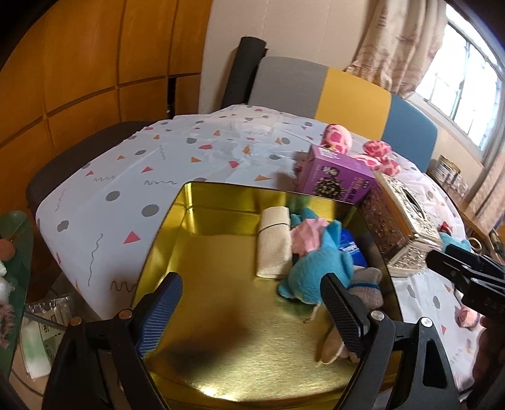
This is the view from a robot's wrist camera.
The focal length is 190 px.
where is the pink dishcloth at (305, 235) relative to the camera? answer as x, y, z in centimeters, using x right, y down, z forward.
6.9, 1.9, 23.7
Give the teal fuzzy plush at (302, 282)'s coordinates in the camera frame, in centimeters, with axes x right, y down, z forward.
5.4, 6.5, 18.9
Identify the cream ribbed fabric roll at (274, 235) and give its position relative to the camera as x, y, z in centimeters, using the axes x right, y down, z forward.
3.0, 2.0, 24.4
